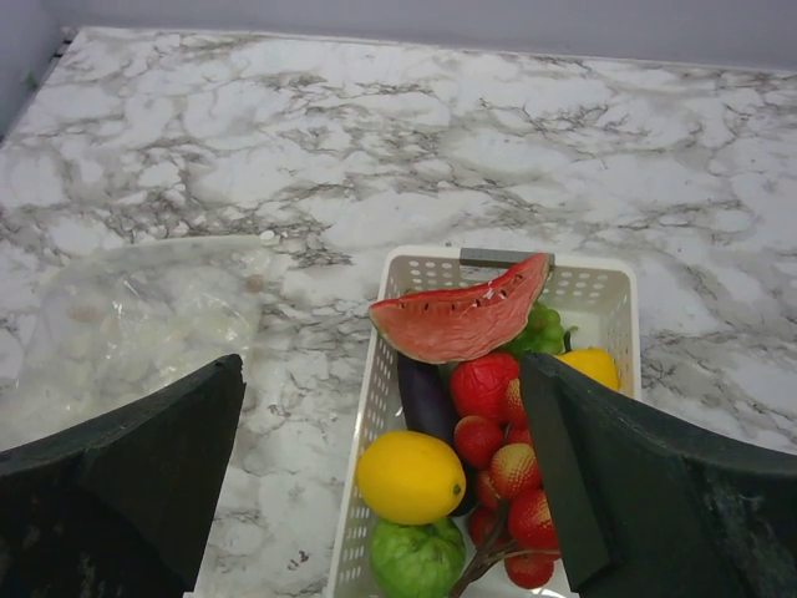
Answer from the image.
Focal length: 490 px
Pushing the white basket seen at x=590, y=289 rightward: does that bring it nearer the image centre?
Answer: no
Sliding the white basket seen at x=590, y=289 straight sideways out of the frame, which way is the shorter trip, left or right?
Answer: right
